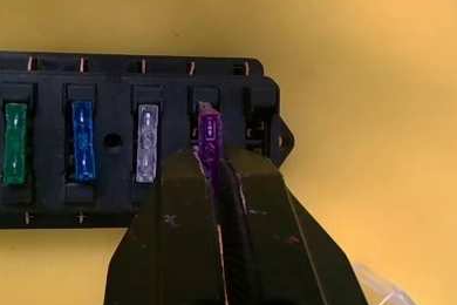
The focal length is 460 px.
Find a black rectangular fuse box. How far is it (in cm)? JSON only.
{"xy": [28, 137], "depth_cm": 11.6}
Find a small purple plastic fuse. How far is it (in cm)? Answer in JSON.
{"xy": [210, 120], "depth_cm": 10.6}
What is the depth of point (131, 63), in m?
0.128
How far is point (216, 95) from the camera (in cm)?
12.3
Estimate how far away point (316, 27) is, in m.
0.154
